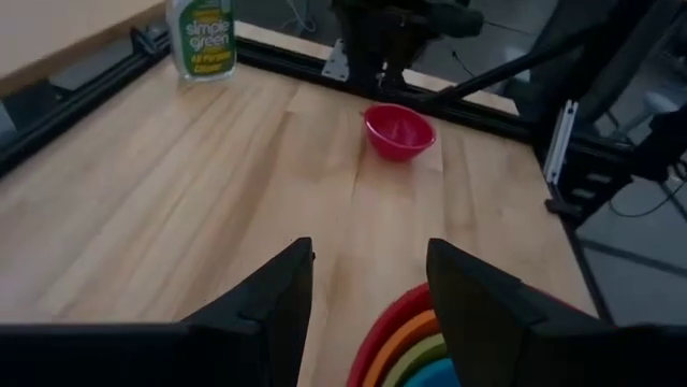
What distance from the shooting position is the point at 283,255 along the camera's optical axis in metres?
0.092

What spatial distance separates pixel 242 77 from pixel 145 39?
0.177m

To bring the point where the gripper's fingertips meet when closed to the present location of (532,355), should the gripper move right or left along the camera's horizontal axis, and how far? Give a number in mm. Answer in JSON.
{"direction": "right", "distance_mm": 21}

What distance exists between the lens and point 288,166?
50.6 centimetres

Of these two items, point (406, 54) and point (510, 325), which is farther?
point (406, 54)

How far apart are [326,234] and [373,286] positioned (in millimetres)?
86

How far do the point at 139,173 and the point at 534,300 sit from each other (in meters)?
0.476

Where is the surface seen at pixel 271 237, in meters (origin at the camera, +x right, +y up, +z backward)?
(-0.089, -0.047, -0.412)

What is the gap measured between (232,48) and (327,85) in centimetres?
18.7

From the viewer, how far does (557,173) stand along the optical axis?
62.0 cm

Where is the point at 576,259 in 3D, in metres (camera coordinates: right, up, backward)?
(0.335, -0.091, -0.499)

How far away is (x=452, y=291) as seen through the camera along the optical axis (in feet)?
0.285

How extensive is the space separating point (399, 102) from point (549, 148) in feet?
0.976

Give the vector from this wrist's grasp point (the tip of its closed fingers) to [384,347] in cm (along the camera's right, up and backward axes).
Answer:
(1.7, -8.5, -13.0)

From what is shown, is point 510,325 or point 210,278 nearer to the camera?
point 510,325

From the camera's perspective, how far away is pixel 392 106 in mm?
592

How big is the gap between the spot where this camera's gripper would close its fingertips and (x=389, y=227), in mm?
358

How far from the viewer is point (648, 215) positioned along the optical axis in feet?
5.150

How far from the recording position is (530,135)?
27.73 inches

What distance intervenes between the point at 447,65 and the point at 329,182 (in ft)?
10.499

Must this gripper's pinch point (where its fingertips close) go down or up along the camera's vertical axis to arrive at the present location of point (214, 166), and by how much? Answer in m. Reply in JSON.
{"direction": "up", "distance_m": 0.061}

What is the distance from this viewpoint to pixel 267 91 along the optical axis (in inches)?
25.02

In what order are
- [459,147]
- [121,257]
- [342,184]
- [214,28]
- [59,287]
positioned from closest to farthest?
1. [59,287]
2. [121,257]
3. [342,184]
4. [214,28]
5. [459,147]

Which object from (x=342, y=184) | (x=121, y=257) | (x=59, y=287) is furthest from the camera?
(x=342, y=184)

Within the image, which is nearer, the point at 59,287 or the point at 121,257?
the point at 59,287

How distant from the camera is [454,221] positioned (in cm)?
49.9

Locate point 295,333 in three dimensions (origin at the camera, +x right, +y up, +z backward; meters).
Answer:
(-0.012, -0.032, -0.081)
